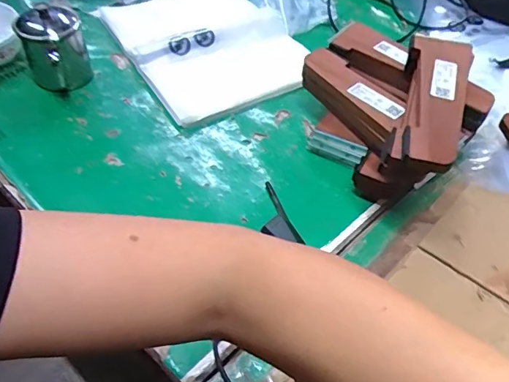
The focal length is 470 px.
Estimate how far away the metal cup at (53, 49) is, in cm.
68.2
